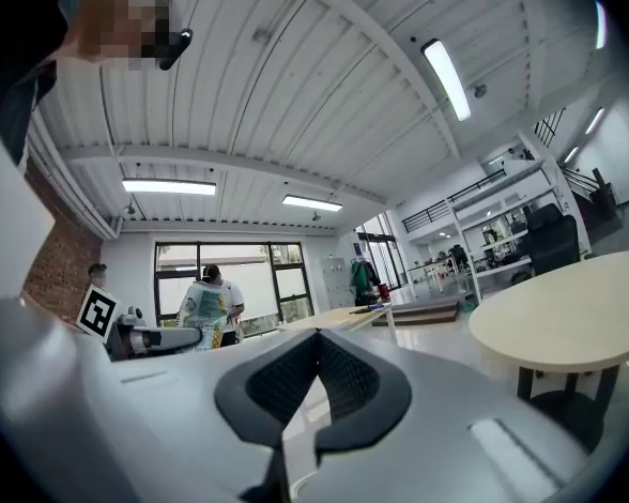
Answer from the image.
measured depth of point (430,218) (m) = 4.34
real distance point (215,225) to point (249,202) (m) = 0.99
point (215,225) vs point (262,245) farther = point (262,245)
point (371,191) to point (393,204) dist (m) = 0.67
